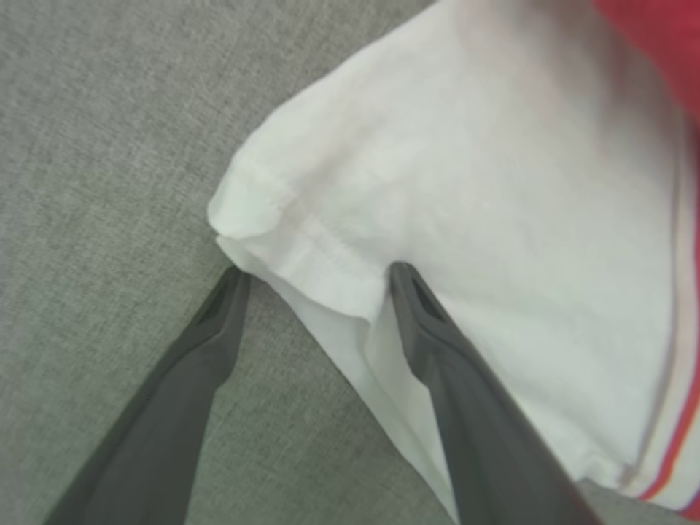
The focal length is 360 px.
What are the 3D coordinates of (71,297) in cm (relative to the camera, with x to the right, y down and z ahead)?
(-7.0, 0.9, 8.2)

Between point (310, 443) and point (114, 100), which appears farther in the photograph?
point (310, 443)

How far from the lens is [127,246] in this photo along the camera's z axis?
8.1 cm

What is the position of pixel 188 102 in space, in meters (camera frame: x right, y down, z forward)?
(-0.037, -0.037, 0.077)

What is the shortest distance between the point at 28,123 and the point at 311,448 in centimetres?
11.0

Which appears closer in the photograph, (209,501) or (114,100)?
(114,100)

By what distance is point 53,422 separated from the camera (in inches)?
3.43

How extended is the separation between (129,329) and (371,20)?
9.4 cm

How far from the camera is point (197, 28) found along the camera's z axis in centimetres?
7.4

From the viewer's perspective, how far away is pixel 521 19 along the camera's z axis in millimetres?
91

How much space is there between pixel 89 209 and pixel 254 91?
0.161 ft

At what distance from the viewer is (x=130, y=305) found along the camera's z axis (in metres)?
0.084

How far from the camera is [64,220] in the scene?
3.08 inches

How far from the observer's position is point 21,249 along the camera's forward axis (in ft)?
0.257

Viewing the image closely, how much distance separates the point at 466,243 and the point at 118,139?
90mm

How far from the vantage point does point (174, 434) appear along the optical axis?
2.39 inches

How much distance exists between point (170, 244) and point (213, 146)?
0.085 feet

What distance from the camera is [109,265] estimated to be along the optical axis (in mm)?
81

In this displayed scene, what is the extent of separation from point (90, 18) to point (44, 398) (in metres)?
0.097

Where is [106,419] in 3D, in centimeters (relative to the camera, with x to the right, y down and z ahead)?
(-6.5, 4.3, 8.8)
